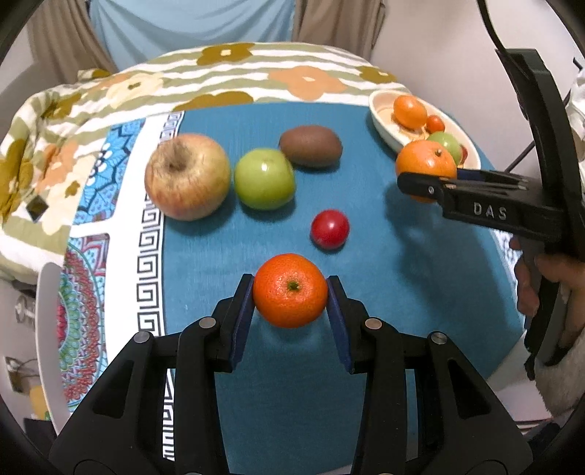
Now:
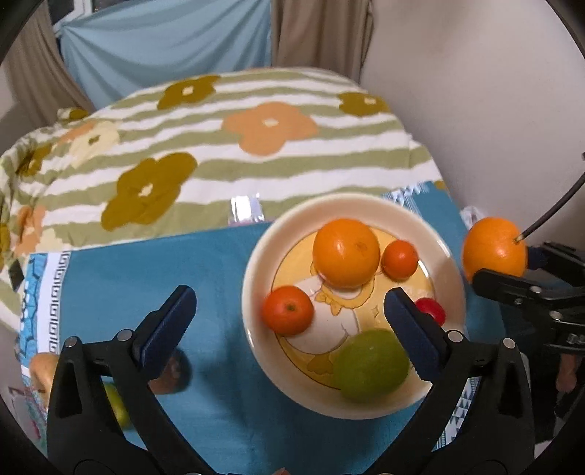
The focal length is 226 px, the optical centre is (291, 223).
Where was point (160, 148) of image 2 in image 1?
[213, 88]
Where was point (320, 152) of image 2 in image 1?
[352, 102]
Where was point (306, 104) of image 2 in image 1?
[333, 70]
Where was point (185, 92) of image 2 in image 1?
[223, 53]
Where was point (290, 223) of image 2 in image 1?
[381, 96]
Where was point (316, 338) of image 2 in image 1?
hidden
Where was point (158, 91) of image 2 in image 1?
[195, 52]
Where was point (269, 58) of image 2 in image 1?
[290, 35]
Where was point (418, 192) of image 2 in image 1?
hidden
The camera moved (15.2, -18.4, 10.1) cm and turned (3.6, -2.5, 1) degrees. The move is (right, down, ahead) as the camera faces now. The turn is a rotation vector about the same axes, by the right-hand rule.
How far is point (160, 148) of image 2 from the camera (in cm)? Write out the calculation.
Same point in image 1: (213, 88)
Lens distortion: too large to triangulate
Depth ≈ 56.5 cm
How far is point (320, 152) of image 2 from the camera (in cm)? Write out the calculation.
Same point in image 1: (352, 102)
Lens distortion: too large to triangulate
Depth ≈ 58.6 cm
